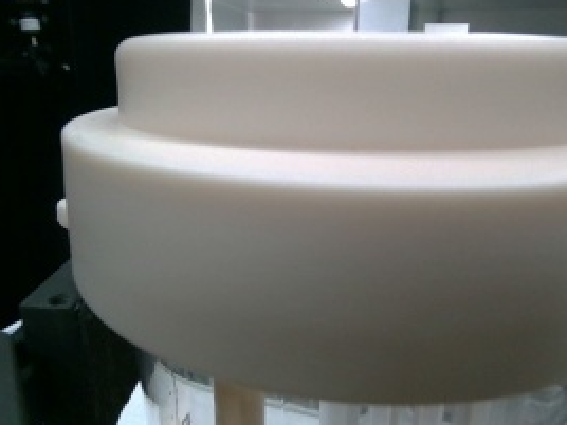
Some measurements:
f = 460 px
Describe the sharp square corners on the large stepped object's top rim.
Its top rim is rounded, not square-cornered.
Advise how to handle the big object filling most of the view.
Support it evenly from both sides, because it is wide and its smooth surface may slip.
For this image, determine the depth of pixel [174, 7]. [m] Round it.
1.3
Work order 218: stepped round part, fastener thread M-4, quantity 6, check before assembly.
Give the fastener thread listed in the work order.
M-4
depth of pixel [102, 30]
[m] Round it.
1.4
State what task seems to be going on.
Unclear; possibly inspecting or approaching a large round part.
